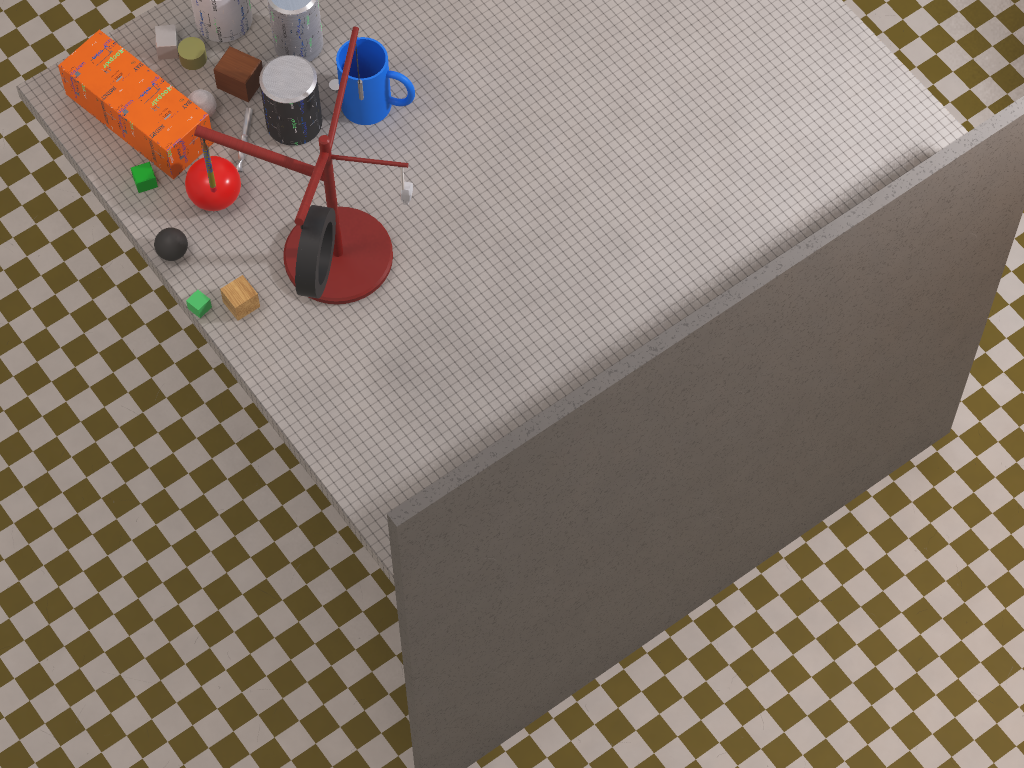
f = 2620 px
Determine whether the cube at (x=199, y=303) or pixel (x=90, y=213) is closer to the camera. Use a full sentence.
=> Of the cube at (x=199, y=303) and pixel (x=90, y=213), the lower depth value goes to the cube at (x=199, y=303).
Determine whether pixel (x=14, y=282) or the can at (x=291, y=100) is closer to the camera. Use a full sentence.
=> Of pixel (x=14, y=282) and the can at (x=291, y=100), the lower depth value goes to the can at (x=291, y=100).
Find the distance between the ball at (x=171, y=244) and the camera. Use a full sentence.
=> In camera coordinates, the ball at (x=171, y=244) has a depth of 3.32 m.
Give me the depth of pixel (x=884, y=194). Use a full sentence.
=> The distance from the camera to pixel (x=884, y=194) is 3.13 m.
